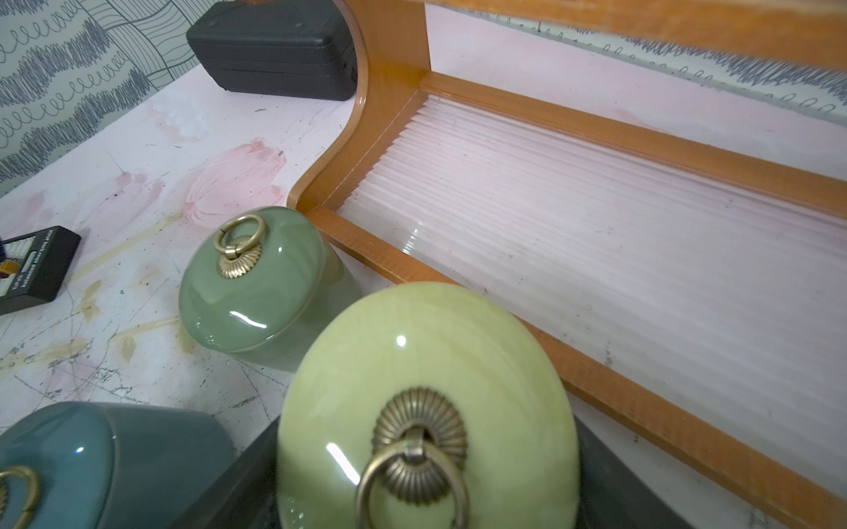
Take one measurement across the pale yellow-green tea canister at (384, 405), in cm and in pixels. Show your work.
True size ≈ 7.9 cm
Opposite edges: (283, 405), (570, 405)
Size in the image = 570 − 283 = 287 px
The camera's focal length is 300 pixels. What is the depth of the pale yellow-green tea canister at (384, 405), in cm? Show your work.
Depth = focal length × true size ÷ size in the image = 300 × 7.9 ÷ 287 = 8.3 cm
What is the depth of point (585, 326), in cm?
18.2
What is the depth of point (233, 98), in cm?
36.2
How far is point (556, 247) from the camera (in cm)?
20.8
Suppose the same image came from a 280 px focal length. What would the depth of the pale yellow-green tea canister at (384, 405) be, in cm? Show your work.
Depth = focal length × true size ÷ size in the image = 280 × 7.9 ÷ 287 = 7.7 cm
